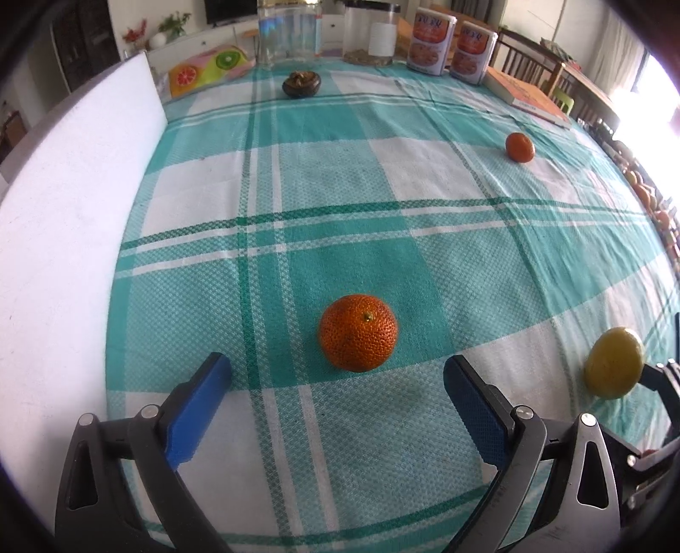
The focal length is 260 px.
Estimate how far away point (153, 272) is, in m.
0.131
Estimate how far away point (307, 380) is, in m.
0.112
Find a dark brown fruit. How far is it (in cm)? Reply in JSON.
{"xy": [300, 83], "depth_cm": 21.4}
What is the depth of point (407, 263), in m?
0.142
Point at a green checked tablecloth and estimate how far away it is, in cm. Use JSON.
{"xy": [340, 191], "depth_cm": 16.4}
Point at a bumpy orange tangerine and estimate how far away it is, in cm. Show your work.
Pixel: (358, 332)
Endpoints: (318, 326), (397, 339)
Size in pixels = √((397 - 318)² + (339 - 326)²) = 80 px
True size ≈ 3.2 cm
Depth = focal length · true size / size in pixels = 260 · 3.2 / 80 = 10.4 cm
